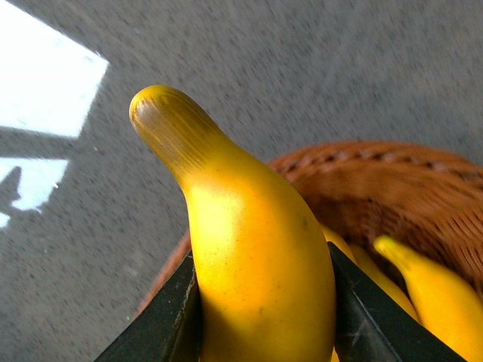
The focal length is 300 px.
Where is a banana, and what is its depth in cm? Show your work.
Pixel: (448, 307)
Edge pixels: (418, 314), (451, 271)
Size in pixels = √((451 - 418)² + (314 - 271)²) = 54 px
True size ≈ 3.4 cm
Distance from the camera = focal length · true size / size in pixels = 300 · 3.4 / 54 = 18.9 cm
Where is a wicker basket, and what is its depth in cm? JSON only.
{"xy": [415, 194], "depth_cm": 18.5}
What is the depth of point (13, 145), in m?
0.27
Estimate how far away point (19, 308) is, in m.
0.28
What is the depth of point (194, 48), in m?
0.24
